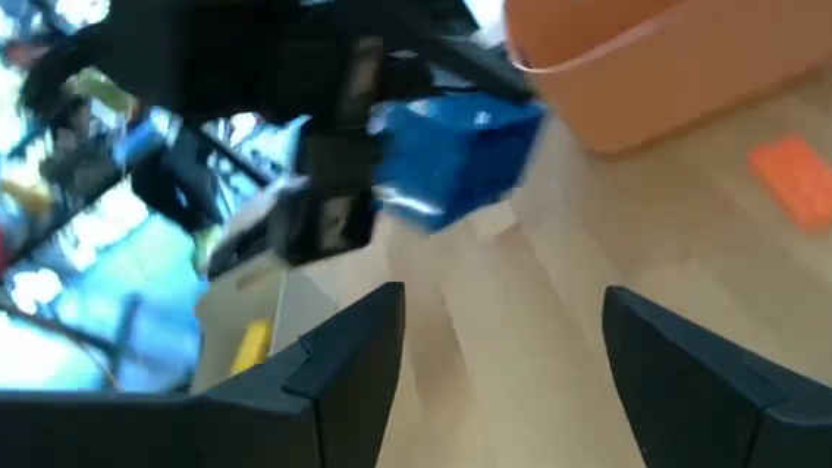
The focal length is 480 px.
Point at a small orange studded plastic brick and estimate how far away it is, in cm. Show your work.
Position in the image: (807, 185)
Edge pixels: (781, 201), (827, 163)
Size in the image = sqrt((827 - 781)^2 + (201 - 163)^2) = 60 px
True size: about 4.1 cm
Depth = focal length * true size / size in the image = 480 * 4.1 / 60 = 32.8 cm
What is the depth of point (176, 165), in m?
2.090
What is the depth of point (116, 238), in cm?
340.3
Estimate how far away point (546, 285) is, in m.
0.390
